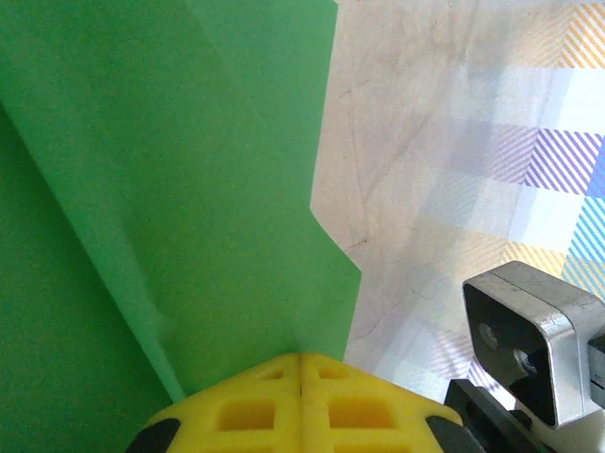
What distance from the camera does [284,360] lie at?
0.279 feet

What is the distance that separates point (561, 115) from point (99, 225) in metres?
0.657

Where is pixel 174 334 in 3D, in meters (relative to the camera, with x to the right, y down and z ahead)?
(-0.026, 0.022, 0.080)

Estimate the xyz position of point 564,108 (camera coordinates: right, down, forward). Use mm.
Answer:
(371, -167, 556)

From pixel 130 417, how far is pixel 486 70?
247 mm

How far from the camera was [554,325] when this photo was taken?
0.114 meters

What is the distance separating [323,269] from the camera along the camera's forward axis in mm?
121

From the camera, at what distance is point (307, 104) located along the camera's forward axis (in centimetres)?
9.8

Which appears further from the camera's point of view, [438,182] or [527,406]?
[438,182]

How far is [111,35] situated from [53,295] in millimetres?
39

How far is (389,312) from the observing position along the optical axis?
0.196 m

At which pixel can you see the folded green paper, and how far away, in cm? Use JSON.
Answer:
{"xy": [182, 186], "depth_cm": 7.2}

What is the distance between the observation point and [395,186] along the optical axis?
160mm

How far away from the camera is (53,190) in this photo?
5.5 cm

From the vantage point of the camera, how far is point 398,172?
0.523ft

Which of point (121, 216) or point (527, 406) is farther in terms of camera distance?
point (527, 406)

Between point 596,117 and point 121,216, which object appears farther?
point 596,117
